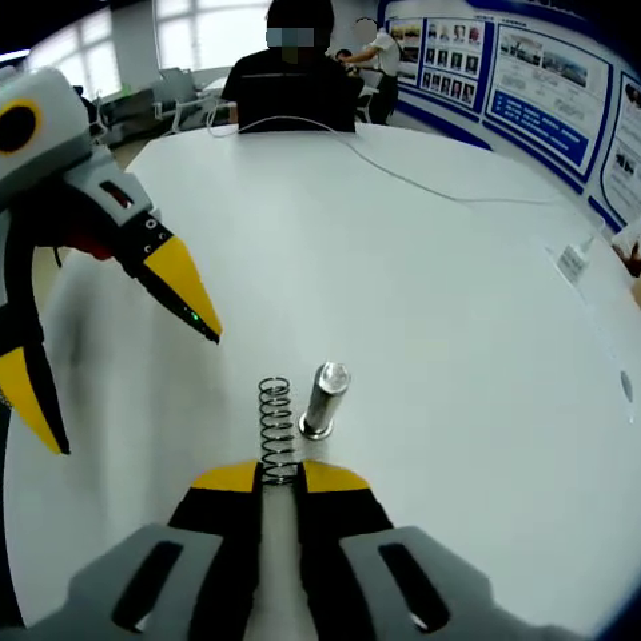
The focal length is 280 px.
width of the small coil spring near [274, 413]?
16 mm.
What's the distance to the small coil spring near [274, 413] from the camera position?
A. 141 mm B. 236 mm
A.
